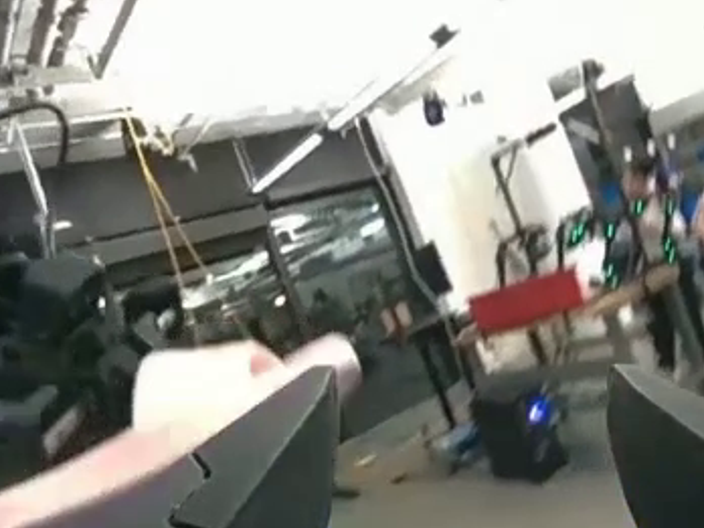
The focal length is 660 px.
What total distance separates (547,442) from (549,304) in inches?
30.04

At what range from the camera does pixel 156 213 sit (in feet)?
16.85

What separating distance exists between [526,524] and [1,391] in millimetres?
3027

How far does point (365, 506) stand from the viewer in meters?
4.27

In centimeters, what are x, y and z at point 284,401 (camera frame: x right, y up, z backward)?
(-0.9, -1.9, -9.0)

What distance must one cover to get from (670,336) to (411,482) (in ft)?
6.28

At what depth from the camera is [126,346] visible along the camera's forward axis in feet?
1.65

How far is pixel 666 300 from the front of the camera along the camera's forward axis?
3.63m

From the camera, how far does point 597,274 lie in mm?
3740

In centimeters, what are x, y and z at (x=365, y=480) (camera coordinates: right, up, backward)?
(10.5, -155.8, -473.8)

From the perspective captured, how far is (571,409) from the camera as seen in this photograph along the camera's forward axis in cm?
372.3

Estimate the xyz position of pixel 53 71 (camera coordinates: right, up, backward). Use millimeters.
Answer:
(-1587, 1033, -3750)

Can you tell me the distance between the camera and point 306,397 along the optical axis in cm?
9.2

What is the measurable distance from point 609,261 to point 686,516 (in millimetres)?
4006

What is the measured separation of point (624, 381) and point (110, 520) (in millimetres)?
72

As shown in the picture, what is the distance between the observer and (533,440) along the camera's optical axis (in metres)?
3.47

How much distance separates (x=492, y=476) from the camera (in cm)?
387.5

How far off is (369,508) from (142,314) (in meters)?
3.98
